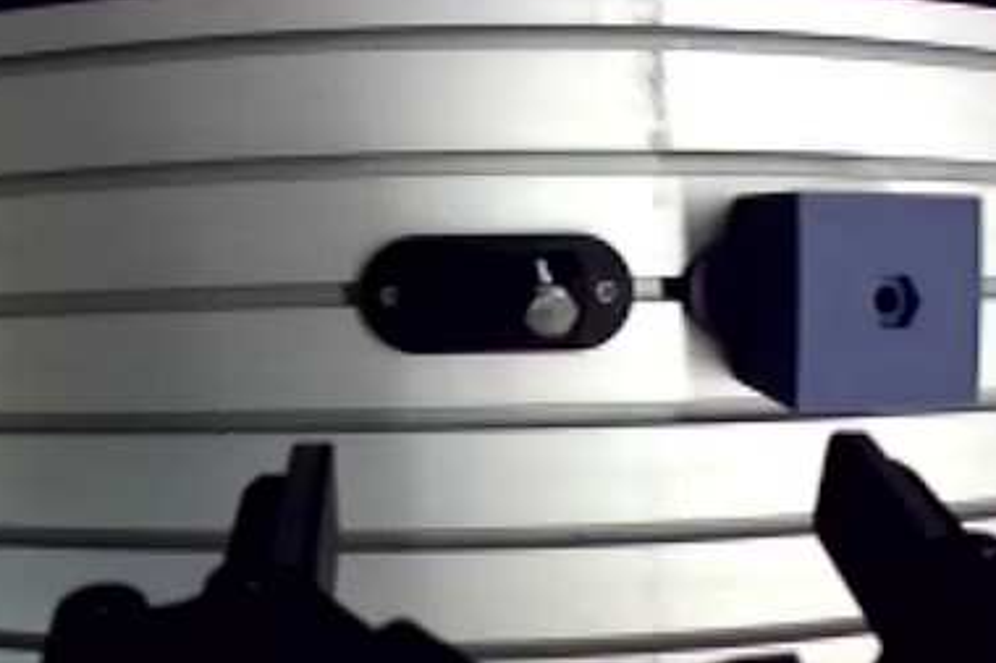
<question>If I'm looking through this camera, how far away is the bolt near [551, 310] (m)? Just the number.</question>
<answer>0.338</answer>
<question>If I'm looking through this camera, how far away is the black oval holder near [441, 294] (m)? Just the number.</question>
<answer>0.377</answer>
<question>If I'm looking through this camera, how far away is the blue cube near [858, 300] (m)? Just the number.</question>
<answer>0.317</answer>
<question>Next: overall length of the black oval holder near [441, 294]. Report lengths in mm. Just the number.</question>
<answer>109</answer>
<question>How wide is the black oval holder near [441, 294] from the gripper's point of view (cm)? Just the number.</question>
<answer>4.5</answer>
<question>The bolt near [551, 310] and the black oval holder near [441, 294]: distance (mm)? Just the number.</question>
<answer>53</answer>
